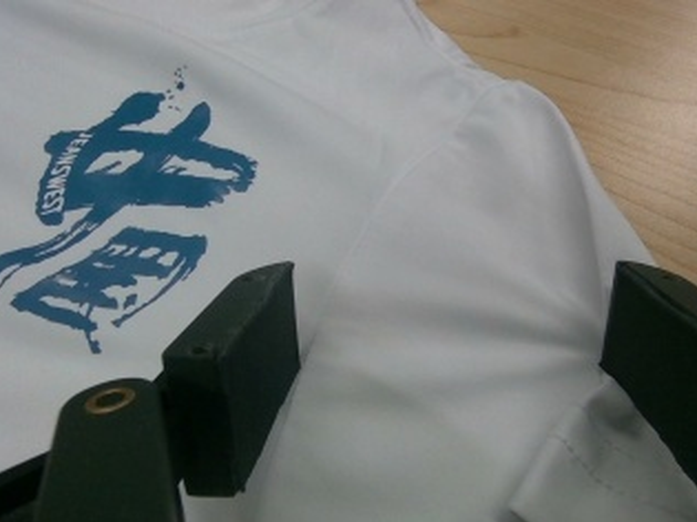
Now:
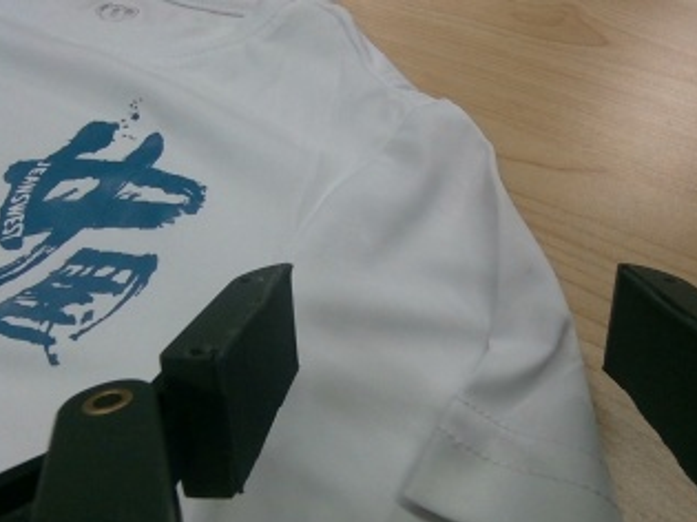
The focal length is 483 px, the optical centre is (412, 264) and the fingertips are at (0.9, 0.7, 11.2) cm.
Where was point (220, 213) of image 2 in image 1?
[273, 192]
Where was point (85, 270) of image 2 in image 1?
[129, 251]
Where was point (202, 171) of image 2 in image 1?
[252, 145]
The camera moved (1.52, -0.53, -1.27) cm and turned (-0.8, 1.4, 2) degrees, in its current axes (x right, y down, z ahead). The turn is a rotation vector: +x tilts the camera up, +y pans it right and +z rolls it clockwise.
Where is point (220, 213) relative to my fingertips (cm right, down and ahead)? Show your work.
Same point in image 1: (273, 192)
Lens distortion: small
Corrected for the turn = (273, 192) rotated by (0.8, -1.4, -2) degrees = (257, 190)
Parallax in x = 257 - 220 = 37 px
Pixels from centre = 257 - 412 = -155 px
Depth = (focal length * move right - pixels from centre * move ahead) / parallax = (483 * 1.52 - (-155) * (-1.27)) / 37 = (734.16 - 196.85) / 37 = 537.31 / 37 = 14.5 cm
Right of the camera = (x - centre x) * depth / focal length = (220 - 412) * 14.5 / 483 = -5.8 cm
Down from the camera = (y - centre y) * depth / focal length = (213 - 264) * 14.5 / 483 = -1.5 cm
Offset = (right, down, depth) - fingertips = (-5.8, -1.5, 14.5) - (0.9, 0.7, 11.2) = (-6.7, -2.2, 3.3) cm
Between the fingers? no
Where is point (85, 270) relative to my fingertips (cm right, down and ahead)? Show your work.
Same point in image 1: (129, 251)
Lens distortion: small
Corrected for the turn = (129, 251) rotated by (0.8, -1.4, -2) degrees = (112, 254)
Parallax in x = 112 - 85 = 27 px
Pixels from centre = 112 - 412 = -300 px
Depth = (focal length * move right - pixels from centre * move ahead) / parallax = (483 * 1.52 - (-300) * (-1.27)) / 27 = (734.16 - 381) / 27 = 353.16 / 27 = 13.1 cm
Right of the camera = (x - centre x) * depth / focal length = (85 - 412) * 13.1 / 483 = -8.9 cm
Down from the camera = (y - centre y) * depth / focal length = (270 - 264) * 13.1 / 483 = 0.2 cm
Offset = (right, down, depth) - fingertips = (-8.9, 0.2, 13.1) - (0.9, 0.7, 11.2) = (-9.8, -0.5, 1.9) cm
Between the fingers? no
